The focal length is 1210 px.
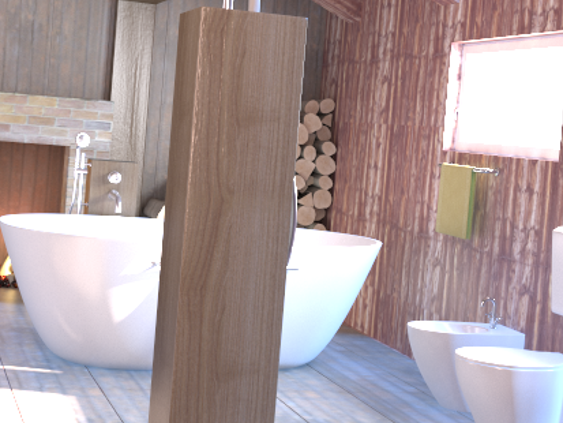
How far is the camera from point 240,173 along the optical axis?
283cm

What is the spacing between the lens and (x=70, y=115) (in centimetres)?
790

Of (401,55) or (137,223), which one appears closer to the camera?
(137,223)

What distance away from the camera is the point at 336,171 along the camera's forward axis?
8190 millimetres

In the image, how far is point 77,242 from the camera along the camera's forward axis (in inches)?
217

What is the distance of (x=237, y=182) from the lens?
2.83m

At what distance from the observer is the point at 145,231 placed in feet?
22.0

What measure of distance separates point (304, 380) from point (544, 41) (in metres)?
1.99

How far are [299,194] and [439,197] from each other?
2103 millimetres

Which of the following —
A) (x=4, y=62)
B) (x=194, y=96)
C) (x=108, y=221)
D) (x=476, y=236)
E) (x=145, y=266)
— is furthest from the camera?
(x=4, y=62)

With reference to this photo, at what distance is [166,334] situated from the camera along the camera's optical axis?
292 cm

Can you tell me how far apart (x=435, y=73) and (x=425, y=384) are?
1737 mm

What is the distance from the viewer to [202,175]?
9.20 feet

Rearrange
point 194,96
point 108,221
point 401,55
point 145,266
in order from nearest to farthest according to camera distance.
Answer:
1. point 194,96
2. point 145,266
3. point 108,221
4. point 401,55

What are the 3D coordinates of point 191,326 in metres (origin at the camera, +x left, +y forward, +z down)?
(0.21, 2.83, 0.27)

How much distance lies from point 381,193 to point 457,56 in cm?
118

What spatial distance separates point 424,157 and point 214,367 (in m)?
4.06

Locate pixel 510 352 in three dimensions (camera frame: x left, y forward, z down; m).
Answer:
(-0.91, 4.85, 0.56)

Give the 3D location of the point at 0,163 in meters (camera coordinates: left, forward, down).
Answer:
(2.13, 9.16, -0.37)

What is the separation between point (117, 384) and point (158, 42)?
11.0 feet

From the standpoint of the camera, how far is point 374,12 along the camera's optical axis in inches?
301

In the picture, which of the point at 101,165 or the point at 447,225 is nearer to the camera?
the point at 447,225

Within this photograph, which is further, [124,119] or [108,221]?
[124,119]
